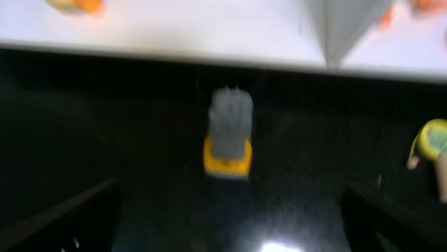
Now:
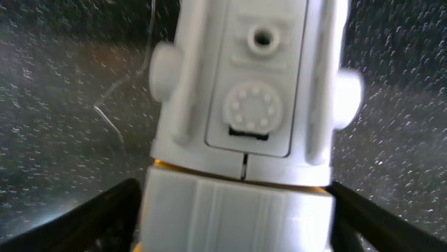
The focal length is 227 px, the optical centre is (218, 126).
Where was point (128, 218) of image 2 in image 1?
on the gripper
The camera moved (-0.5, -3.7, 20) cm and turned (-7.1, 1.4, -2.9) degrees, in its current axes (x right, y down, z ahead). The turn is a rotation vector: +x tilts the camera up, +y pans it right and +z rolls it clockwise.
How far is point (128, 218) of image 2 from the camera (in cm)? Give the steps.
Same point in image 1: it moves with the camera, so can't triangulate
Estimated depth ≈ 8.2 cm
